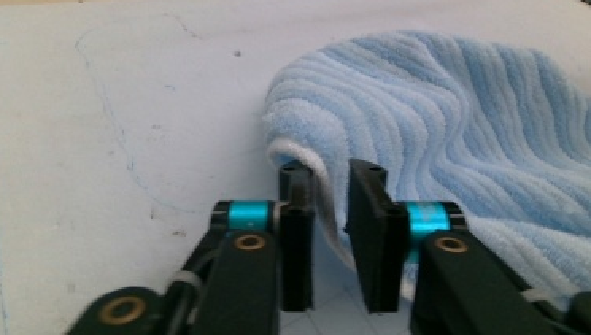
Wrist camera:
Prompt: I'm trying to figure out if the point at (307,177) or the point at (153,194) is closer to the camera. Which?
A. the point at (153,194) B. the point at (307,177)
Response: B. the point at (307,177)

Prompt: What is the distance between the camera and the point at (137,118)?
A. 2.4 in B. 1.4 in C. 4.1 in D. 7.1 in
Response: D. 7.1 in

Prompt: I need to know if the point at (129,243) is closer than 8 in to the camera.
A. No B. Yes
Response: B. Yes

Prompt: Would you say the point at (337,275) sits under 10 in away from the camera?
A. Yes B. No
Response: A. Yes

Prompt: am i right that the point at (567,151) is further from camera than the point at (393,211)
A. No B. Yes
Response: B. Yes

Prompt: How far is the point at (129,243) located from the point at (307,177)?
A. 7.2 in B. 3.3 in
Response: B. 3.3 in

